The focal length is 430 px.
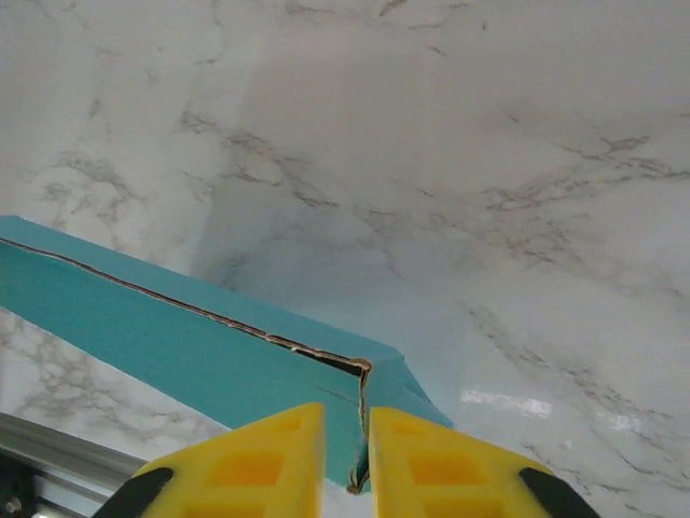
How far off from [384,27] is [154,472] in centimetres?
22.4

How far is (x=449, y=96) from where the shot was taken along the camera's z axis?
21.2 cm

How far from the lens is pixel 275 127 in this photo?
0.252 meters

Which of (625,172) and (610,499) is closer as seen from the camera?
(625,172)

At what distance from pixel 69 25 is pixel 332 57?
0.699 ft

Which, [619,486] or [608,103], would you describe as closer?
[608,103]

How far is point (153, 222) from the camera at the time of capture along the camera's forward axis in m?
0.300

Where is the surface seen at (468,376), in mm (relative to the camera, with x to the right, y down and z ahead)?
(67, 61, 229)

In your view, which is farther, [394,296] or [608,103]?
[394,296]

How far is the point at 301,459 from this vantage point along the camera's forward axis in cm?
6.7

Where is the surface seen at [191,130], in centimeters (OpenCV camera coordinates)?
(-10.0, -8.6, 27.6)

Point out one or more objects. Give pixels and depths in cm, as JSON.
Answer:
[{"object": "marble table", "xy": [507, 401], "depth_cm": 22.3}]

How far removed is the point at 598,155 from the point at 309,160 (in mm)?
147

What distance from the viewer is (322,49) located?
0.234m

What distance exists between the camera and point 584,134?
19.2 cm

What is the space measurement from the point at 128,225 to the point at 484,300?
0.826ft

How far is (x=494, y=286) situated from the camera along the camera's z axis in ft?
0.713

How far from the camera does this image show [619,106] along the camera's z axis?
0.609 ft
